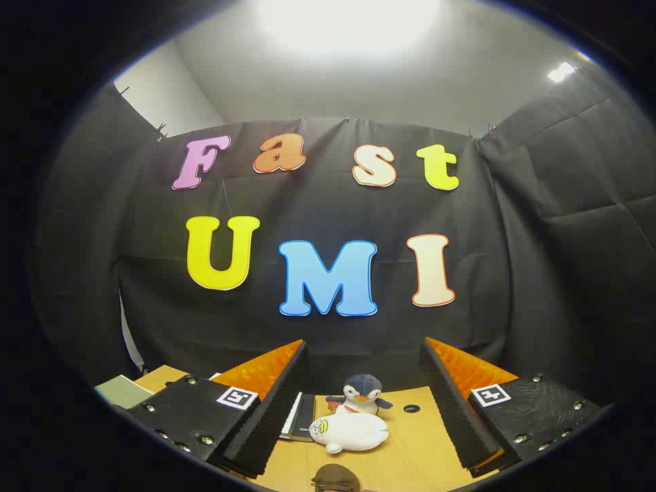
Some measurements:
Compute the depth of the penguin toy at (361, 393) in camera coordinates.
422mm

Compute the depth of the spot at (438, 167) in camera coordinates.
897mm

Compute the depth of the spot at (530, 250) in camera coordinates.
588mm

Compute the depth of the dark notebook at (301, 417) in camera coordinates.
450mm

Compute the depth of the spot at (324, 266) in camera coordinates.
790mm

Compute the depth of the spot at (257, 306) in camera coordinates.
776mm

